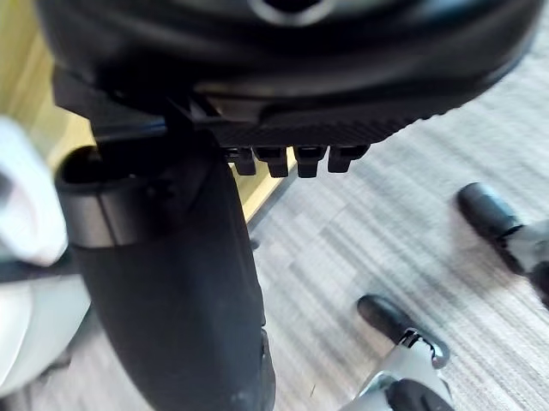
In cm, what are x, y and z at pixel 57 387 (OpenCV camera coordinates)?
(-103.1, 81.5, 116.0)

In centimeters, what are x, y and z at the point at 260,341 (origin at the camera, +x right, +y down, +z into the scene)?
(-0.6, 4.1, 8.1)

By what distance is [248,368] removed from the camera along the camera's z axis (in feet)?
0.241

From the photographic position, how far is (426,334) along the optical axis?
1.725 feet

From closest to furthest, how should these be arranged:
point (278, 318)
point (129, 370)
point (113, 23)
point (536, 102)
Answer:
point (113, 23), point (129, 370), point (536, 102), point (278, 318)

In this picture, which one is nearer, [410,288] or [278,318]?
[410,288]

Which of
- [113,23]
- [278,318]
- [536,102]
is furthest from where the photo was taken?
[278,318]

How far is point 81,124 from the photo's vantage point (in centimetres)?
27.2

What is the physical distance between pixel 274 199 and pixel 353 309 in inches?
13.35

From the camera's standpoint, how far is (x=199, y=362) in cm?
6.2

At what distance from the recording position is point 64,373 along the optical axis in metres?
1.136

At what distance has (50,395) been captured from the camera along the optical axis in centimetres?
119.5

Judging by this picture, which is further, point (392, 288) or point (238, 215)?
point (392, 288)

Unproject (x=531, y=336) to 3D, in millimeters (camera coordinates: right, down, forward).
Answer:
(473, 234, 472)

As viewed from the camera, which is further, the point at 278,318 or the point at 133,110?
the point at 278,318

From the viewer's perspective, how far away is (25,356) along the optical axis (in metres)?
0.685

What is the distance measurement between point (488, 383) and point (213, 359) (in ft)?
2.221

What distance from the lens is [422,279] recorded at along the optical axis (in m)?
0.551

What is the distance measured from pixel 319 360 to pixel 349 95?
2.311 feet

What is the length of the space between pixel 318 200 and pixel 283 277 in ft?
0.736

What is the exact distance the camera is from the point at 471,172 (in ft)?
1.726

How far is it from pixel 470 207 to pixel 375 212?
181mm

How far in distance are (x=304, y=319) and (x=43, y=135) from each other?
61.0 cm
